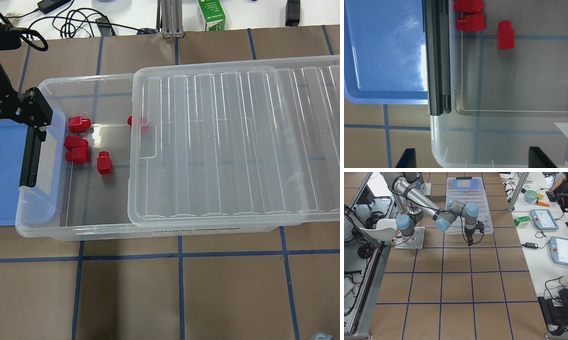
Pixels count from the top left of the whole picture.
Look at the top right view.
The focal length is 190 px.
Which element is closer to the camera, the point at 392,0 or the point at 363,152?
the point at 392,0

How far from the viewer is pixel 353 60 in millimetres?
444

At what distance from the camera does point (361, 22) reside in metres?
0.422

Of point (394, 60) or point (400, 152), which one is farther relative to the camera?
point (400, 152)

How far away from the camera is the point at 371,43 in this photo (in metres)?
0.433

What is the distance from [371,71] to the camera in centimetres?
45.0

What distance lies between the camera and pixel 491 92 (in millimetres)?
449

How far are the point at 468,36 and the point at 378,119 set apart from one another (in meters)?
0.311

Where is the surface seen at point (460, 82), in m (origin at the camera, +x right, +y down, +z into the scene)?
(0.012, -0.002, 0.446)

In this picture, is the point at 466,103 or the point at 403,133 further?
the point at 403,133

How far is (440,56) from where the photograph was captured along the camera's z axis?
0.861 ft

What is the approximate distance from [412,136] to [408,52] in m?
0.221

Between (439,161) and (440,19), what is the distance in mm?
224

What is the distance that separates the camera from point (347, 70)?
0.436 m

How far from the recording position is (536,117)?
45.9cm

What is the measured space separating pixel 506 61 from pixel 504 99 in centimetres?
9.2

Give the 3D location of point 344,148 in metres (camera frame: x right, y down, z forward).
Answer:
(-0.312, 0.182, 0.516)
